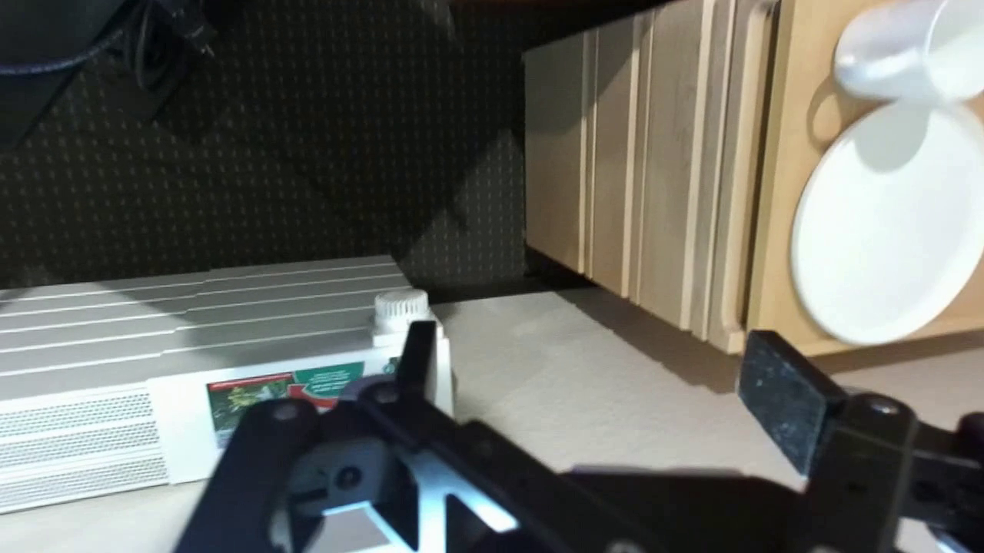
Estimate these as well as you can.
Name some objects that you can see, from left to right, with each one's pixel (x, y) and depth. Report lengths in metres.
- white plastic appliance: [107, 387], 0.544 m
- wooden drawer cabinet: [673, 149], 0.708 m
- white plate: [889, 228], 0.606 m
- white mug: [919, 51], 0.452 m

